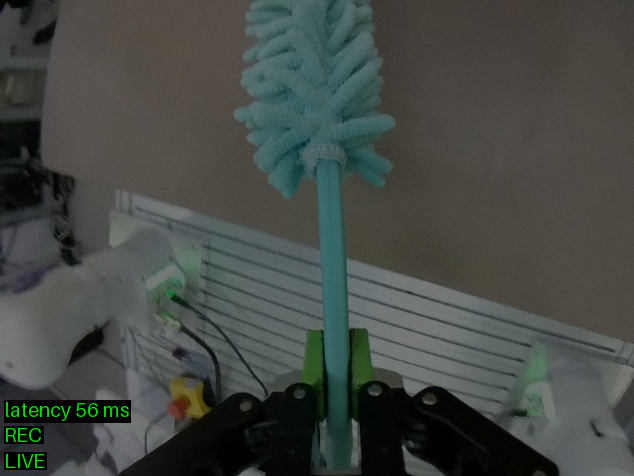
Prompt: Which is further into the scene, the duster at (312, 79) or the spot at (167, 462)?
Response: duster at (312, 79)

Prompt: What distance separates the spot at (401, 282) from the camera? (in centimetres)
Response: 52.3

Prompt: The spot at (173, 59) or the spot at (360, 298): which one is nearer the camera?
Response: spot at (173, 59)

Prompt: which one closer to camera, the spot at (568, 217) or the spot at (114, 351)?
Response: spot at (568, 217)

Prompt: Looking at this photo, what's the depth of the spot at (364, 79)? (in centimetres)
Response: 12.6

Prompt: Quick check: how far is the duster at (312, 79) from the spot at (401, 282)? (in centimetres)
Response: 43.4

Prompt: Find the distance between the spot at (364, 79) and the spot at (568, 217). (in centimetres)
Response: 30.3

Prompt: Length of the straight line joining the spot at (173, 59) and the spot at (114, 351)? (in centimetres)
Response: 212.7

